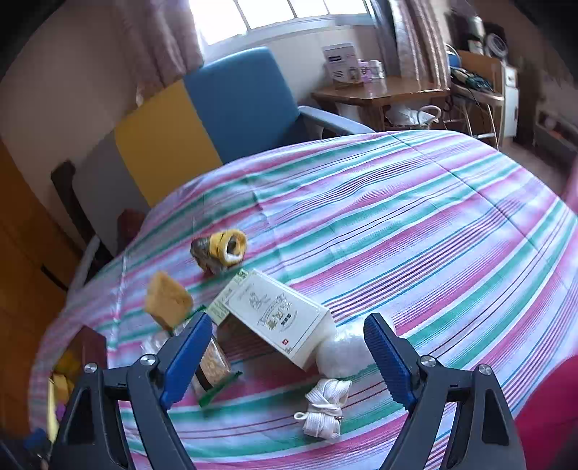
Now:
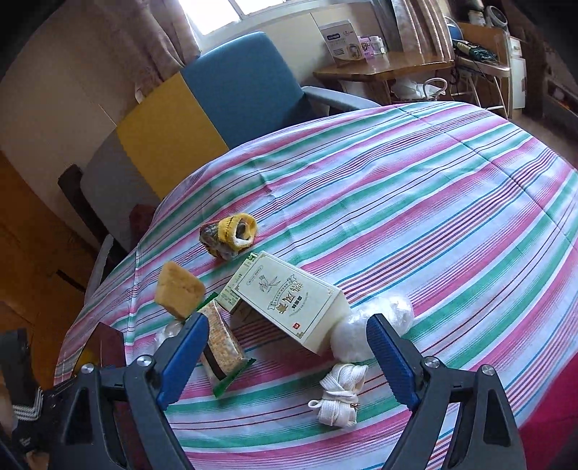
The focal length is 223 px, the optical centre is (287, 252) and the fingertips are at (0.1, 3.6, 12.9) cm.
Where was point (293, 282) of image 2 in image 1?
[283, 300]
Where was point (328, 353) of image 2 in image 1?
[313, 369]
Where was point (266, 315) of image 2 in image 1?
[255, 330]
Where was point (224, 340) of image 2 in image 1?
[211, 352]
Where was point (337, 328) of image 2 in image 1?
[323, 345]
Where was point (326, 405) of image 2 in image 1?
[312, 417]
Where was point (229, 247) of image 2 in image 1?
[219, 262]
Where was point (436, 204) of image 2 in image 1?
[422, 232]
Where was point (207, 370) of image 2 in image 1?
[194, 381]
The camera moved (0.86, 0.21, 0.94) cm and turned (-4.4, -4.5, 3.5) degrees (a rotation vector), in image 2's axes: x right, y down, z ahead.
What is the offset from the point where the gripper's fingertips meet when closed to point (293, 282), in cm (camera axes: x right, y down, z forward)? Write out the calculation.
In image 1: (283, 300)
Lens distortion: small
With the camera's turn undone = (283, 300) rotated by (4.4, 4.5, -3.5) degrees = (303, 282)
Disparity in x = 303 - 293 = 10 px
Pixels from centre = 303 - 287 = 16 px
Depth = (focal length × move right - pixels from centre × move ahead) / disparity = (223 × 0.86 - 16 × 0.94) / 10 = (191.78 - 15.04) / 10 = 176.74 / 10 = 17.7 cm
Right of the camera = (x - centre x) × depth / focal length = (293 - 287) × 17.7 / 223 = 0.5 cm
Down from the camera = (y - centre y) × depth / focal length = (282 - 252) × 17.7 / 223 = 2.4 cm
Offset = (right, down, depth) - fingertips = (0.5, 2.4, 17.7) - (0.1, 3.6, 12.9) = (0.4, -1.2, 4.8) cm
Between the fingers? no
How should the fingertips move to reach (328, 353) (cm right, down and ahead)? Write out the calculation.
In image 1: (313, 369)
Lens distortion: too large to triangulate
Depth ≈ 18.2 cm
Right of the camera ≈ 3.6 cm
Down from the camera ≈ 9.0 cm
Offset = (right, down, depth) - fingertips = (3.6, 9.0, 18.2) - (0.1, 3.6, 12.9) = (3.5, 5.4, 5.3) cm
Between the fingers? no
